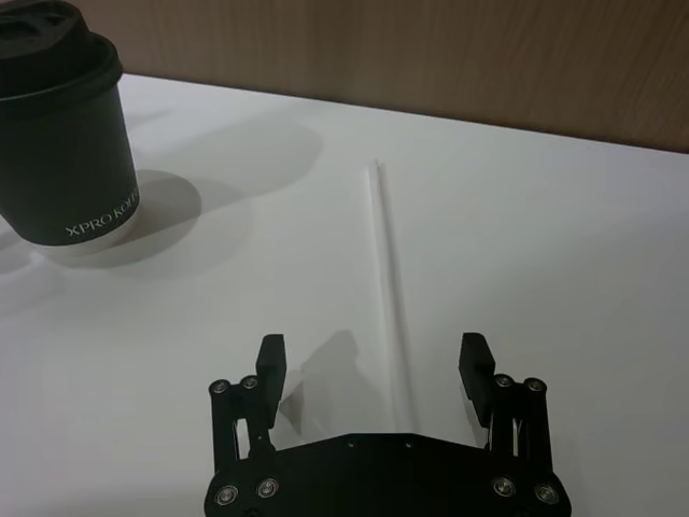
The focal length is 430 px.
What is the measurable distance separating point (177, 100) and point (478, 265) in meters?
0.299

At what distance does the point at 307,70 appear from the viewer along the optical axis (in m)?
0.373

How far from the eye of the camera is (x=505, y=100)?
35.6 cm

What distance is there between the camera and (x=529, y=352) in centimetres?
20.5

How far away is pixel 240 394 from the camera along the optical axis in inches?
5.66

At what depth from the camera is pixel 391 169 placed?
316mm

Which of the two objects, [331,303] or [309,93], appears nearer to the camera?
[331,303]

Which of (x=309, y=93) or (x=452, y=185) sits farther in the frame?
(x=309, y=93)

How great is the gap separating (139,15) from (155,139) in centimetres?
13.1

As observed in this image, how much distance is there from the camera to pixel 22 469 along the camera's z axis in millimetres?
152

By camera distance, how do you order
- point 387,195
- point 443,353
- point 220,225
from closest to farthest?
point 443,353
point 220,225
point 387,195

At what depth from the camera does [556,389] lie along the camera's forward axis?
0.192 metres

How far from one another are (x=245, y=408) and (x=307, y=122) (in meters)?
0.277

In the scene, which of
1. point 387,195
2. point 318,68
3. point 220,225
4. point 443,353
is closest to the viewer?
point 443,353

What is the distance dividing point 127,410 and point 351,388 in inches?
3.63

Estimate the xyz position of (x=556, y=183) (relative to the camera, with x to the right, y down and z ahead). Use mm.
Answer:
(157, -55, 314)

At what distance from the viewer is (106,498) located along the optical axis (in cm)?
14.7

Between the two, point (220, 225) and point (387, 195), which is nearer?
point (220, 225)

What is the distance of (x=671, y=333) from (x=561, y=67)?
21.8 centimetres

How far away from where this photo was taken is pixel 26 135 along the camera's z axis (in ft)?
0.566

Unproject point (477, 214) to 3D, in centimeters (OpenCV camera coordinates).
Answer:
(8.8, -2.9, 28.3)

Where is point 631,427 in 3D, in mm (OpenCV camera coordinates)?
(123, 73, 181)

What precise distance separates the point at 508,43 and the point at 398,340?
0.849 feet
